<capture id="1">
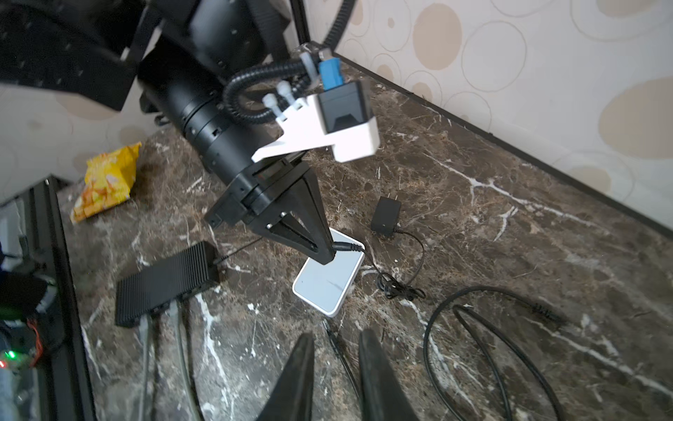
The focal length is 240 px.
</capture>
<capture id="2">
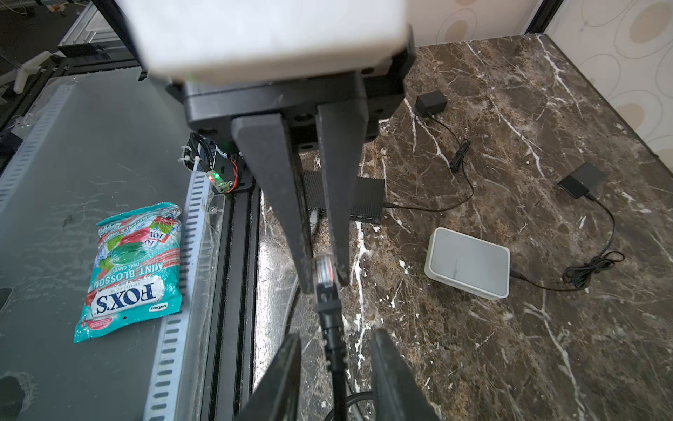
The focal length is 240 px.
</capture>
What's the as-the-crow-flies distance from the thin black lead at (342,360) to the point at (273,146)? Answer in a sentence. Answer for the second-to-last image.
A string stretched from the thin black lead at (342,360) to the point at (273,146) would measure 24.9cm.
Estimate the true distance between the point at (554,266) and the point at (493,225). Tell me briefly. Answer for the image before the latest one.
Straight-line distance, the point at (554,266) to the point at (493,225): 8.6cm.
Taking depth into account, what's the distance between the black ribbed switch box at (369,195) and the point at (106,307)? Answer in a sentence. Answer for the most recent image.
The direct distance between the black ribbed switch box at (369,195) and the point at (106,307) works out to 39.0cm.
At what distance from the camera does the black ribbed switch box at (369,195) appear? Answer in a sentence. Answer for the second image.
The black ribbed switch box at (369,195) is at a depth of 37.3cm.
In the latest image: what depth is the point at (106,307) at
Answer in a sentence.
The distance from the camera to the point at (106,307) is 31.2cm.
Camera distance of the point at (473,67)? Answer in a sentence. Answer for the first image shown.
The camera depth at the point at (473,67) is 43.3cm.
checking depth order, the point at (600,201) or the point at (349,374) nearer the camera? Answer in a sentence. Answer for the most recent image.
Between the point at (600,201) and the point at (349,374), the one closer to the camera is the point at (349,374).
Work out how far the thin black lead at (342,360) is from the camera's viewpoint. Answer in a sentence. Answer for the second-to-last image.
The distance from the camera to the thin black lead at (342,360) is 28.6cm.
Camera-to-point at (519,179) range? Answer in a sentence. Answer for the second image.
From the lens, the point at (519,179) is about 40.9cm away.
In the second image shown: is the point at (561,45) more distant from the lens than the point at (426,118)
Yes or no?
Yes
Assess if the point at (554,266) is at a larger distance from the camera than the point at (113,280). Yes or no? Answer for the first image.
No
